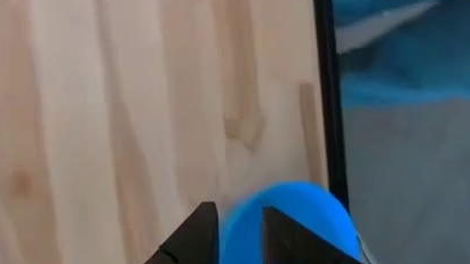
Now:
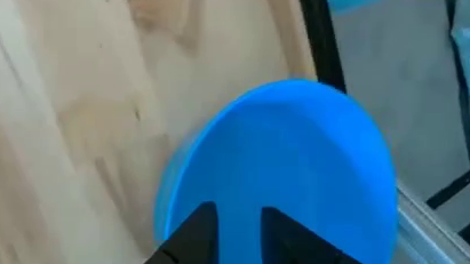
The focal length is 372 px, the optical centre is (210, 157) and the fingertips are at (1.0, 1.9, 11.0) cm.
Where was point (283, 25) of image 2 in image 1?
[310, 146]
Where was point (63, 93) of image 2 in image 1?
[182, 165]
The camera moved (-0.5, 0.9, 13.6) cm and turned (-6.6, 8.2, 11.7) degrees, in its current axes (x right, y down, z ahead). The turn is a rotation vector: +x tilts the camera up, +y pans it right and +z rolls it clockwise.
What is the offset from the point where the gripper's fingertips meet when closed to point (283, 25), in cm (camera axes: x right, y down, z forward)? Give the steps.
Match in image 1: (310, 146)
Lens distortion: small
Corrected for the turn = (310, 146) rotated by (6.6, -8.2, -11.7) degrees = (247, 89)
Disparity in y = 89 - 25 = 64 px
Pixels from centre = 89 - 157 = -68 px
Depth = (focal length × move down - pixels from centre × move ahead) / disparity = (372 × 0.9 - (-68) × 13.6) / 64 = (334.8 - (-924.8)) / 64 = 1259.6 / 64 = 19.7 cm
Right of the camera = (x - centre x) × depth / focal length = (283 - 210) × 19.7 / 372 = 3.9 cm
Down from the camera = (y - centre y) × depth / focal length = (25 - 157) × 19.7 / 372 = -7.0 cm
Offset = (right, down, depth) - fingertips = (3.9, -7.0, 19.7) - (1.0, 1.9, 11.0) = (2.9, -8.9, 8.7) cm
Between the fingers? no
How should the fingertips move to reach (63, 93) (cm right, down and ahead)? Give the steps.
Match in image 1: (182, 165)
Lens distortion: small
Corrected for the turn = (182, 165) rotated by (6.6, -8.2, -11.7) degrees = (125, 133)
Disparity in x = 125 - 63 = 62 px
Pixels from centre = 125 - 210 = -85 px
Depth = (focal length × move right - pixels from centre × move ahead) / disparity = (372 × (-0.5) - (-85) × 13.6) / 62 = (-186 - (-1156)) / 62 = 970 / 62 = 15.6 cm
Right of the camera = (x - centre x) × depth / focal length = (63 - 210) × 15.6 / 372 = -6.2 cm
Down from the camera = (y - centre y) × depth / focal length = (93 - 157) × 15.6 / 372 = -2.7 cm
Offset = (right, down, depth) - fingertips = (-6.2, -2.7, 15.6) - (1.0, 1.9, 11.0) = (-7.2, -4.6, 4.6) cm
Between the fingers? no
